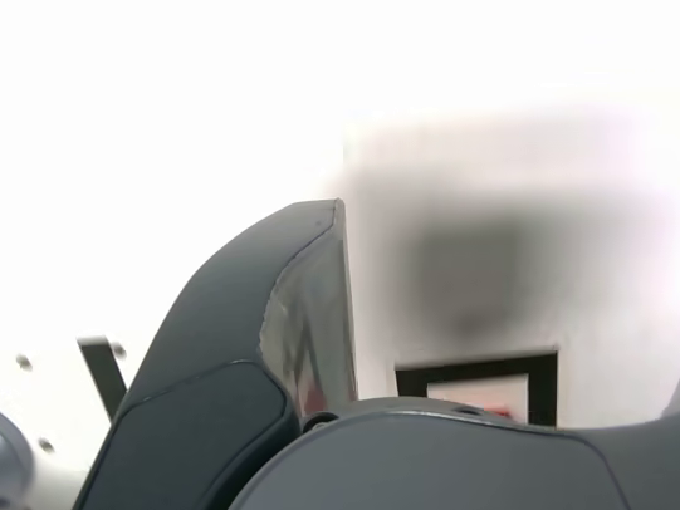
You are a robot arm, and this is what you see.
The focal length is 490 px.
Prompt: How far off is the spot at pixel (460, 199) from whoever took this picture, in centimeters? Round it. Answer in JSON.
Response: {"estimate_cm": 26}

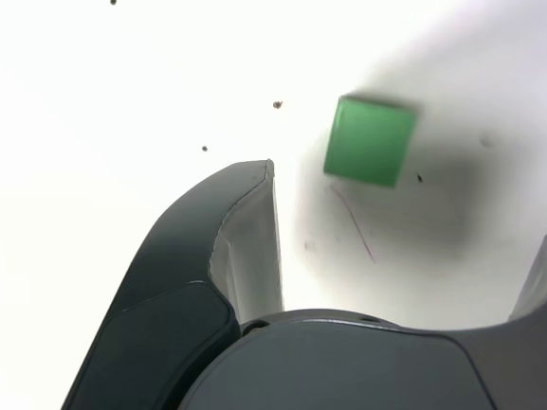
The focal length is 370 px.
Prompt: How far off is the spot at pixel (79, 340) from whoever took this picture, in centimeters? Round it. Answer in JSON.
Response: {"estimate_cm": 32}

